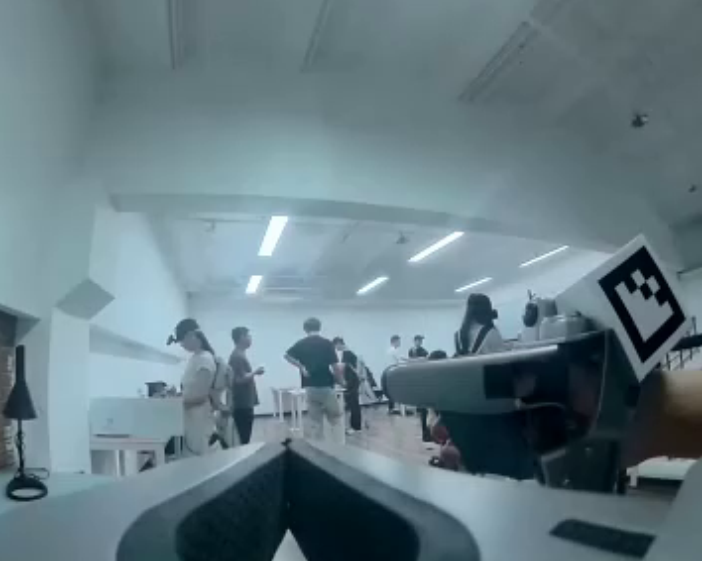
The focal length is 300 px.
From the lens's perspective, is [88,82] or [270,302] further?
[270,302]

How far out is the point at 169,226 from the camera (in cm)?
345.7

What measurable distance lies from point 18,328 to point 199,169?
1264mm

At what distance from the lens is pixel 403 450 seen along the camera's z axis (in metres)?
3.585

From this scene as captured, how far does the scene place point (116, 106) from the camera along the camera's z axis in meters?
1.400

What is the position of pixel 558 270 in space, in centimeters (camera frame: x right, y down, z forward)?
(393.5, -21.5, 539.1)

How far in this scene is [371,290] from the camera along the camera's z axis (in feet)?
18.896

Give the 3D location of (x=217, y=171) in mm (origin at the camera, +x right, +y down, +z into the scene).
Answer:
(-747, -644, 1563)

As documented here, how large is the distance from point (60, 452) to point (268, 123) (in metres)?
2.201

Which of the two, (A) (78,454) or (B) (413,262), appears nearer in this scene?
(A) (78,454)

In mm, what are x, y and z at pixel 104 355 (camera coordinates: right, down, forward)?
(-1945, 603, 1839)

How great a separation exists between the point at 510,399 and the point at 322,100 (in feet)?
7.668

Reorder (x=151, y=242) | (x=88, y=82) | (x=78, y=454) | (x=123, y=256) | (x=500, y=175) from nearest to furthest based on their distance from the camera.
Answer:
(x=78, y=454)
(x=88, y=82)
(x=123, y=256)
(x=500, y=175)
(x=151, y=242)

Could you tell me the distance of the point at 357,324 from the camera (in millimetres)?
5579

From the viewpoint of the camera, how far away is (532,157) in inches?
115.90

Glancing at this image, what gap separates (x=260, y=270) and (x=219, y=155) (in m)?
3.646

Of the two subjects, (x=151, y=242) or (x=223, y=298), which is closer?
(x=151, y=242)

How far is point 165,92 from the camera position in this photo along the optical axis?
1559 millimetres

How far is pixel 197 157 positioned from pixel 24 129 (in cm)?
93.0

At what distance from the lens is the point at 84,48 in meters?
1.031

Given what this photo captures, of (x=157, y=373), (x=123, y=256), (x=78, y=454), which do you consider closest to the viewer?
(x=78, y=454)

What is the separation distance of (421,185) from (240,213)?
1282mm

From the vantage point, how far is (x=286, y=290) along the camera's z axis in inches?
204.41
